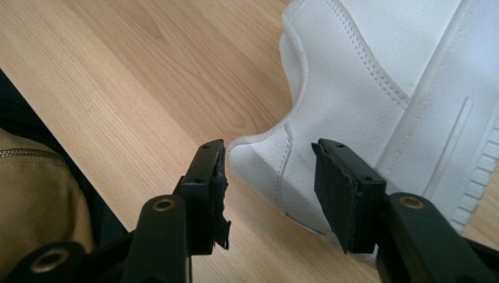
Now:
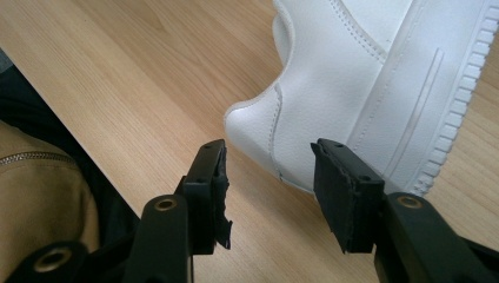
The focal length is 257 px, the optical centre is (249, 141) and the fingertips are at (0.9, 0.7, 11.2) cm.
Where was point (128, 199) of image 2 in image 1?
[123, 220]
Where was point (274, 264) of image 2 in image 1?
out of view
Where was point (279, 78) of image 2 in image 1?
[289, 116]
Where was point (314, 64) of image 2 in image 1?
[329, 105]
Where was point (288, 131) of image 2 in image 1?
[298, 174]
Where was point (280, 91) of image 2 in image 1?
[290, 131]
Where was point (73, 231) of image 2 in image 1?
[62, 230]
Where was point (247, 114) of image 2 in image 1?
[254, 152]
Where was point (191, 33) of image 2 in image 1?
[191, 43]
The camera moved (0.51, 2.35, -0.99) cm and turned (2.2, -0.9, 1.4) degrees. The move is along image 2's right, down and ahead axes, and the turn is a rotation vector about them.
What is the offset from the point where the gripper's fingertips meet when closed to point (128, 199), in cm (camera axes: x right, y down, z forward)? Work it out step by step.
Same point in image 1: (123, 220)
Lens distortion: small
Without the rotation = (123, 220) rotated by (-2.2, 0.9, -1.4) degrees = (128, 233)
Parallax in y = 233 - 199 = 34 px
Pixels from centre = 233 - 141 = 92 px
Depth = (focal length × move down - pixels from centre × move ahead) / parallax = (257 × 2.35 - 92 × (-0.99)) / 34 = (603.95 - (-91.08)) / 34 = 695.03 / 34 = 20.4 cm
Right of the camera = (x - centre x) × depth / focal length = (128 - 249) × 20.4 / 257 = -9.6 cm
Down from the camera = (y - centre y) × depth / focal length = (199 - 141) × 20.4 / 257 = 4.6 cm
Offset = (right, down, depth) - fingertips = (-9.6, 4.6, 20.4) - (0.9, 0.7, 11.2) = (-10.5, 3.9, 9.2) cm
Between the fingers? no
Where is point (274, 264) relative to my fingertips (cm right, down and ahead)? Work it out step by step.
Same point in image 1: out of view, so can't triangulate
Depth ≈ 17.6 cm
Right of the camera = (x - centre x) × depth / focal length = (274 - 249) × 17.6 / 257 = 1.7 cm
Down from the camera = (y - centre y) × depth / focal length = (264 - 141) × 17.6 / 257 = 8.4 cm
Offset = (right, down, depth) - fingertips = (1.7, 8.4, 17.6) - (0.9, 0.7, 11.2) = (0.8, 7.7, 6.4) cm
Between the fingers? no
